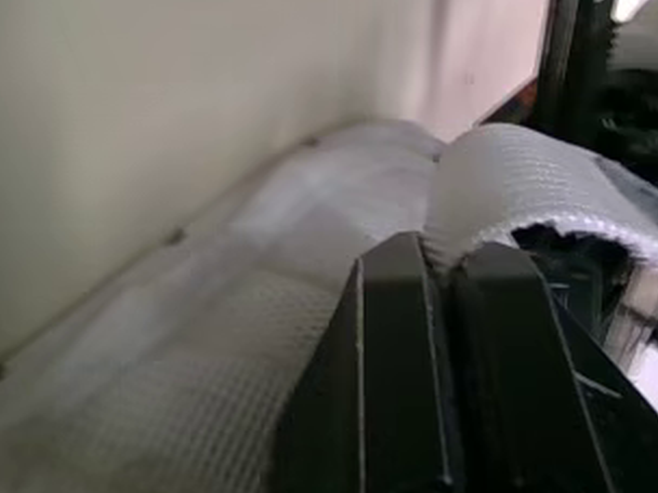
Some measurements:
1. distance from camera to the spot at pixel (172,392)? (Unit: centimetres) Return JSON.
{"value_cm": 10}
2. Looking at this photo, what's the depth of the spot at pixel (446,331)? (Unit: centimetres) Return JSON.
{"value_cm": 8}
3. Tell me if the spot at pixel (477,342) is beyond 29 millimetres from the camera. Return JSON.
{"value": true}
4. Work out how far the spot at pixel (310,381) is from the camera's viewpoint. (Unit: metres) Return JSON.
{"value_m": 0.08}
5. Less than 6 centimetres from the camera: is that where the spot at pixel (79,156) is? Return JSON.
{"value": false}
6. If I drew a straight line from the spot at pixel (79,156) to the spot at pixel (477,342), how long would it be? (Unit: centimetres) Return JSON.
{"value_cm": 7}
